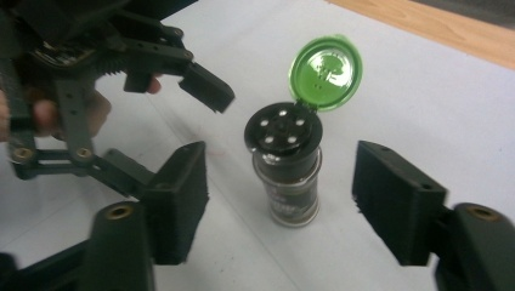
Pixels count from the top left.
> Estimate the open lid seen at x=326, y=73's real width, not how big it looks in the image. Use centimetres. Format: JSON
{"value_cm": 3.8}
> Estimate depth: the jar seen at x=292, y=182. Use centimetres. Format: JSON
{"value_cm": 15.0}
